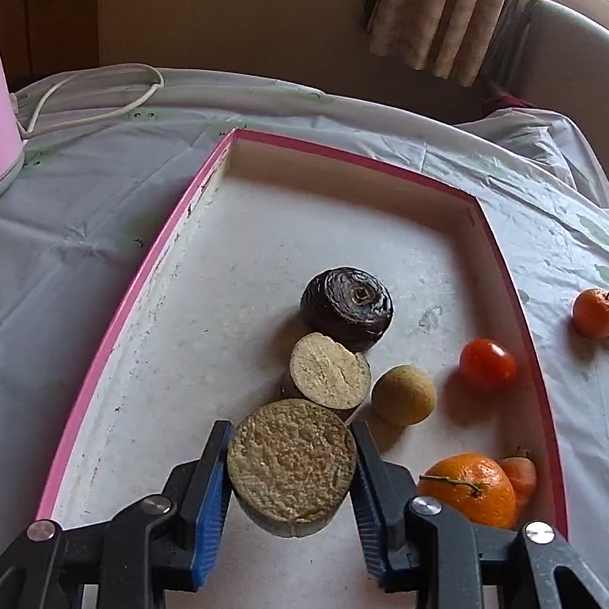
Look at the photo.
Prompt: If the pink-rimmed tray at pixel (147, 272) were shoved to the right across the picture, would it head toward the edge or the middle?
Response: The middle.

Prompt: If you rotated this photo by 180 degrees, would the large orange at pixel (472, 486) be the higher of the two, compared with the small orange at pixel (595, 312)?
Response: Yes.

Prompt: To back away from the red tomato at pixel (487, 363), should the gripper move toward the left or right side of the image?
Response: Left.

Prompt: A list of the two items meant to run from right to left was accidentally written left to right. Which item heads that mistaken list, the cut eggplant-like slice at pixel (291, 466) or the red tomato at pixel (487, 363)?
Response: The cut eggplant-like slice.

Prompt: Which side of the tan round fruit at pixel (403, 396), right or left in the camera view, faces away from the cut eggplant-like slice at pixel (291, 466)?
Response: Right.

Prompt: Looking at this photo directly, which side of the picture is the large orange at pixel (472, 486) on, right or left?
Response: Right.

